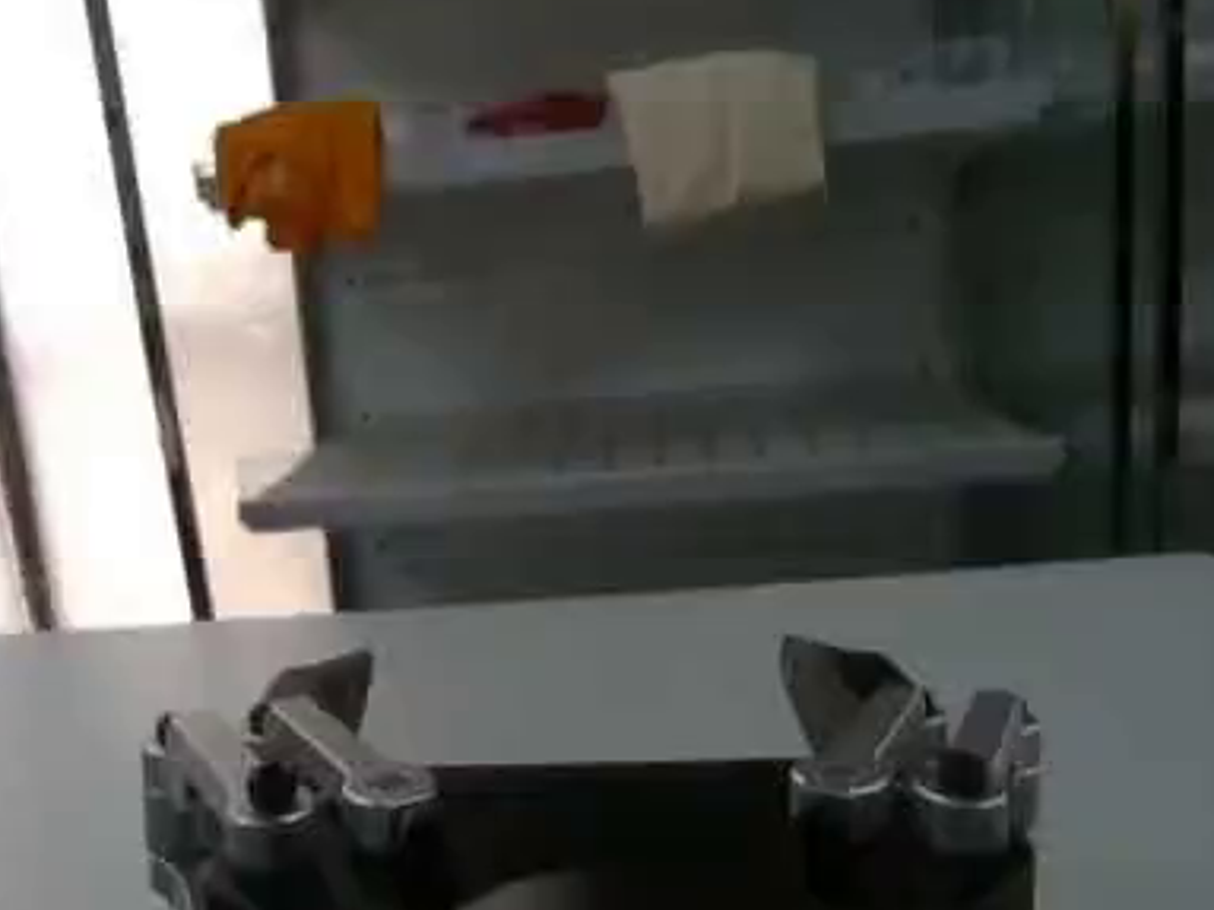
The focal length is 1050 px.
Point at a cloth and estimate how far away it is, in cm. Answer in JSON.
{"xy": [717, 112], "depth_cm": 106.8}
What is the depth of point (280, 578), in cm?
187.4
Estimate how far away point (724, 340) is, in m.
1.48
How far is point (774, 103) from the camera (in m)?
1.06
